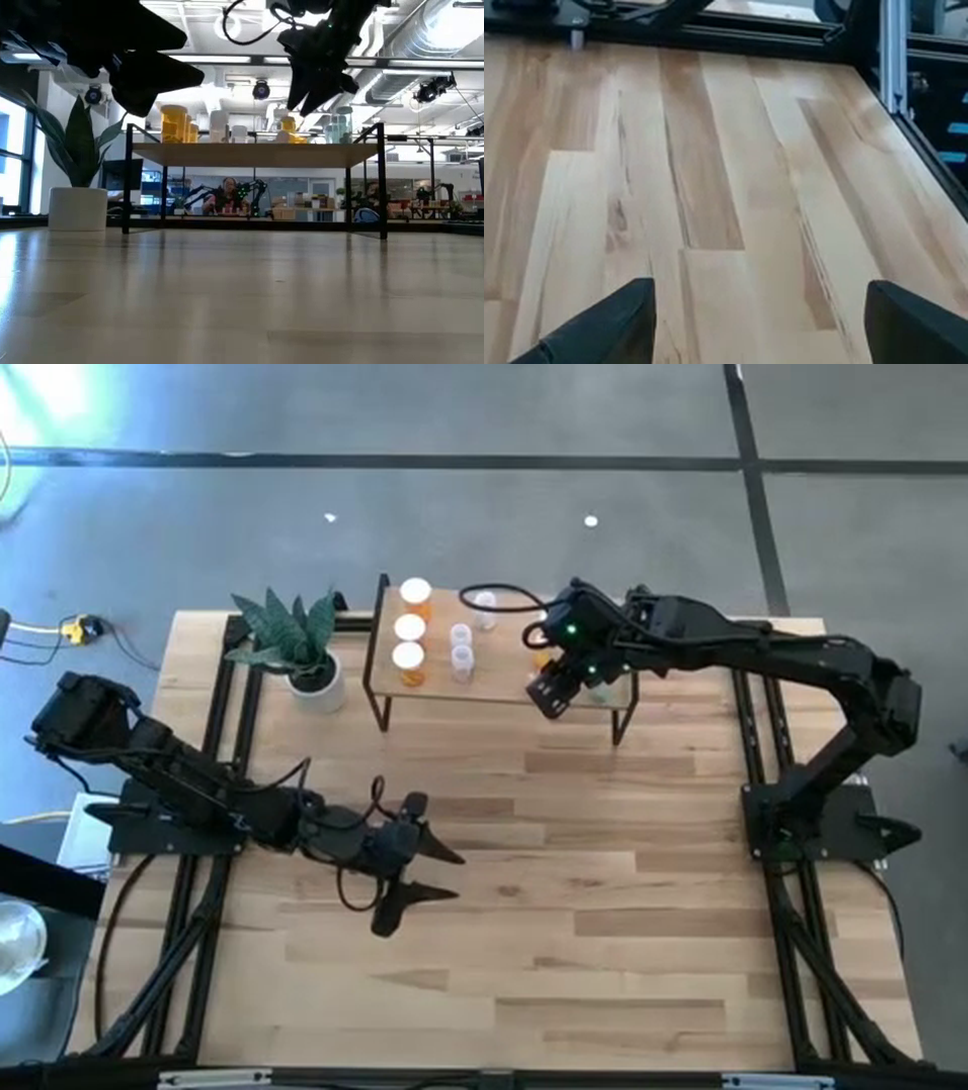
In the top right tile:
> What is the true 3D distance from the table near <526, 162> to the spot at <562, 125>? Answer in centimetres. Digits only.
5.7
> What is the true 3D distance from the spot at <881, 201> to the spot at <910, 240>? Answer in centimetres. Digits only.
4.5
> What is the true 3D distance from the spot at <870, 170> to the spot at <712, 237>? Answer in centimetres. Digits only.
17.0
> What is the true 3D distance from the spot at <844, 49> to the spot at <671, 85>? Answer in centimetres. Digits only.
21.9
